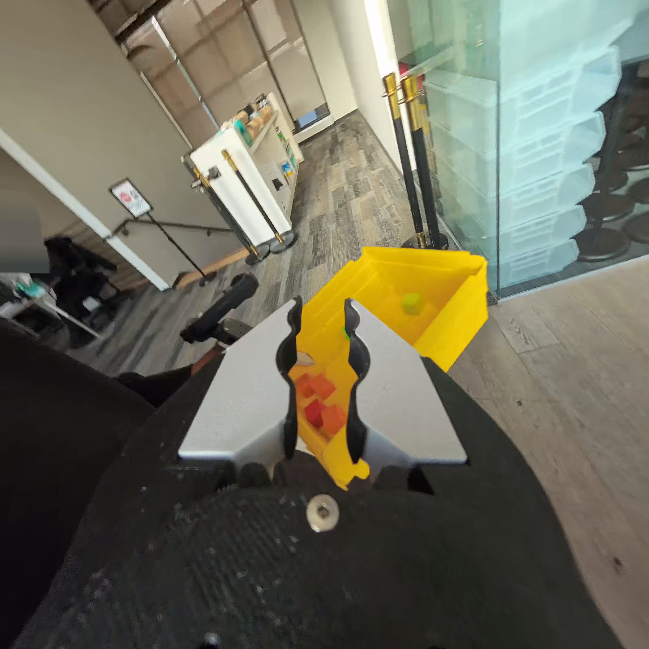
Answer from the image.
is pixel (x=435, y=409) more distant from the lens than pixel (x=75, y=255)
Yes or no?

No

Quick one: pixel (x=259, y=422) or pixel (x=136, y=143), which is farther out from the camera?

Pixel (x=136, y=143)

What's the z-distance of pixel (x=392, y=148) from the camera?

About 10.2 ft

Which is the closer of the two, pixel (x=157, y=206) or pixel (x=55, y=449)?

Pixel (x=55, y=449)

